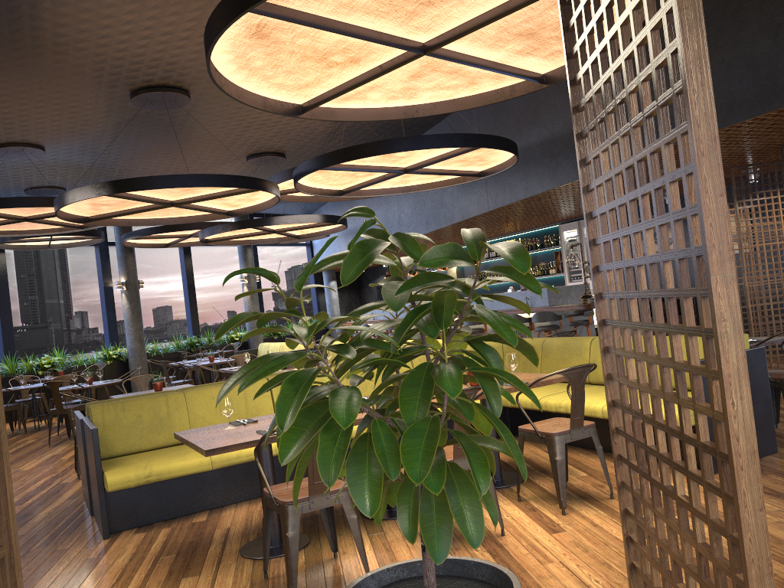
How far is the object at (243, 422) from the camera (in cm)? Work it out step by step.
Opposite edges: (229, 423), (257, 419)
True size ≈ 19.0 cm
Size in the image = sqrt((257 - 229)^2 + (423 - 419)^2) = 28 px
Focal length ≈ 680 px
Distance from the camera = focal length * true size / size in the image = 680 * 19.0 / 28 = 461.4 cm
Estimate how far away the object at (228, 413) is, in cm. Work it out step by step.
Opposite edges: (228, 397), (226, 428)
True size ≈ 20.2 cm
Size in the image = sqrt((228 - 226)^2 + (428 - 397)^2) = 31 px
Distance from the camera = focal length * true size / size in the image = 680 * 20.2 / 31 = 443.1 cm
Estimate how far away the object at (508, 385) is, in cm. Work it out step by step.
Opposite edges: (498, 382), (526, 385)
True size ≈ 20.3 cm
Size in the image = sqrt((526 - 498)^2 + (385 - 382)^2) = 28 px
Distance from the camera = focal length * true size / size in the image = 680 * 20.3 / 28 = 493.0 cm
